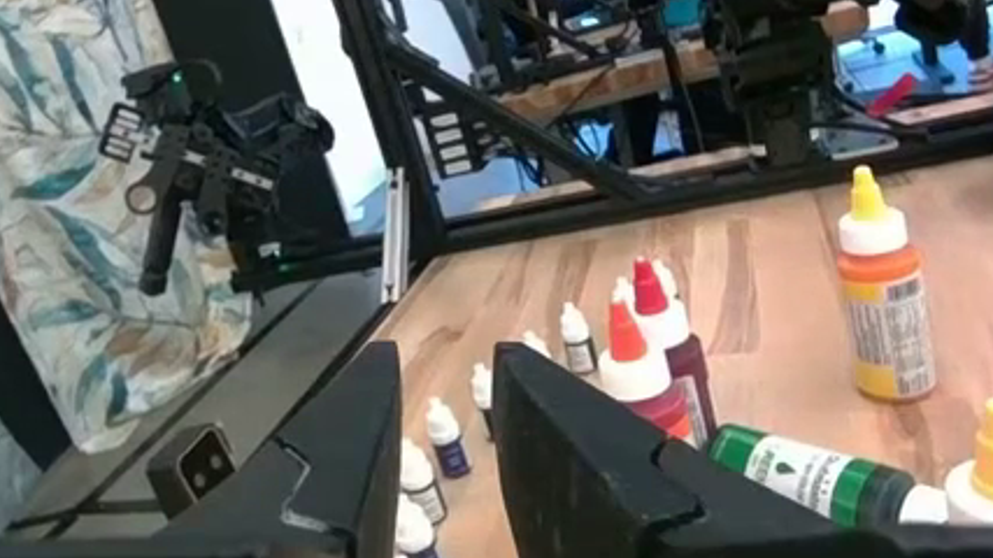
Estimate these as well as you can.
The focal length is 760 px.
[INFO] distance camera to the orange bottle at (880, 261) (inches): 14.0
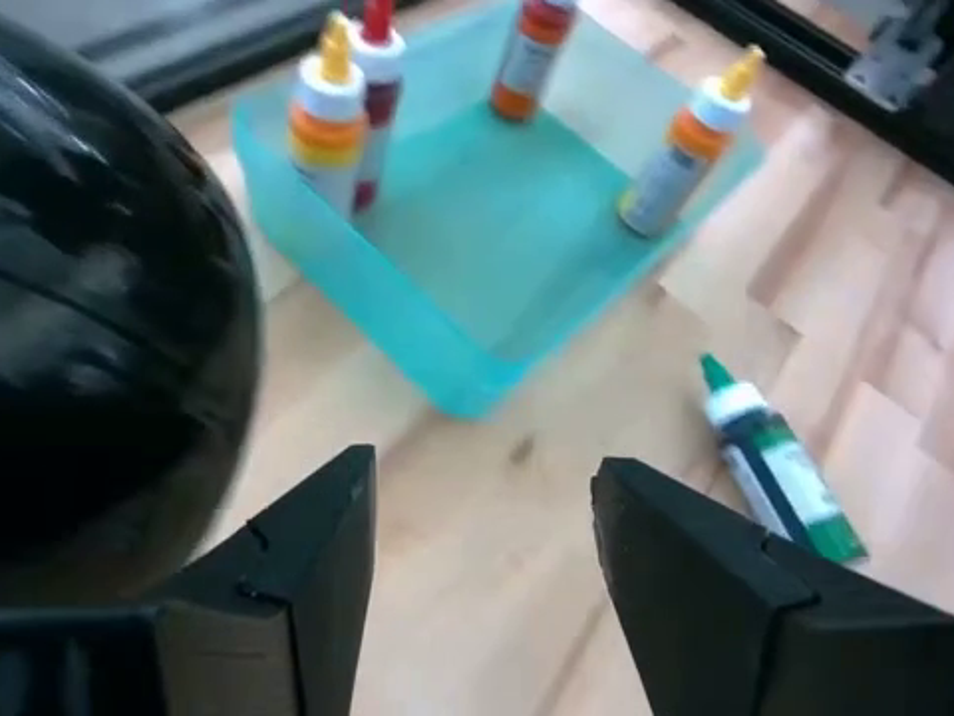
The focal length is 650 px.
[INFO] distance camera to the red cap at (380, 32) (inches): 11.2
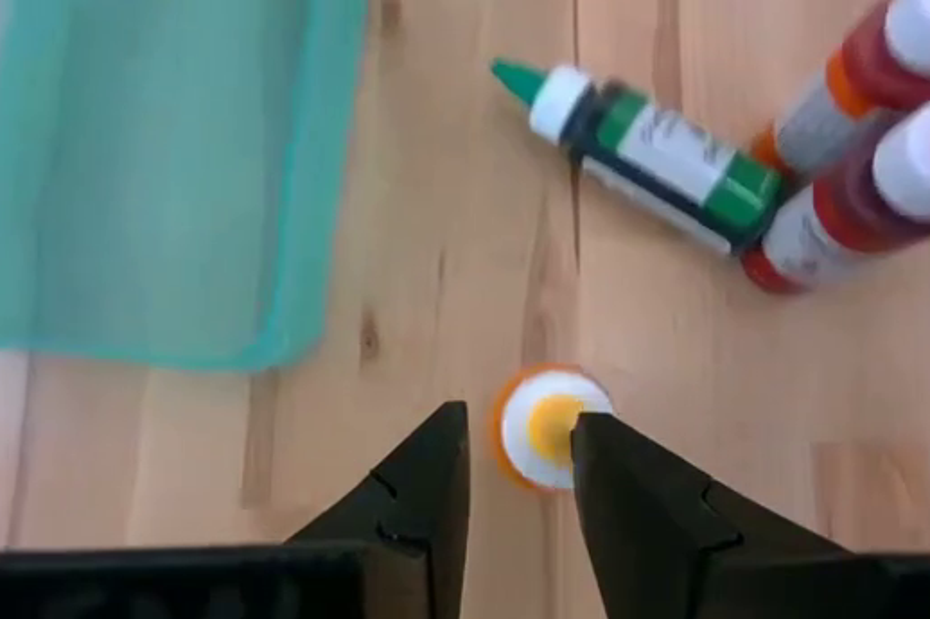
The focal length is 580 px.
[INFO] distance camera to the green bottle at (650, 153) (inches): 8.2
